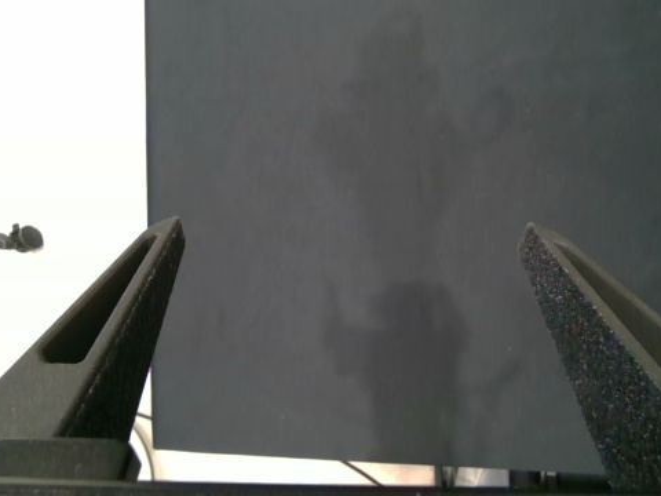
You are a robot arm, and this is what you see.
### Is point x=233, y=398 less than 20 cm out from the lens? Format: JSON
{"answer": false}

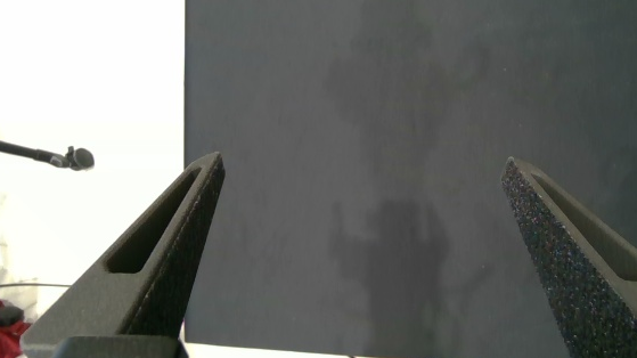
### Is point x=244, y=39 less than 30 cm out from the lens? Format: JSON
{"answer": false}

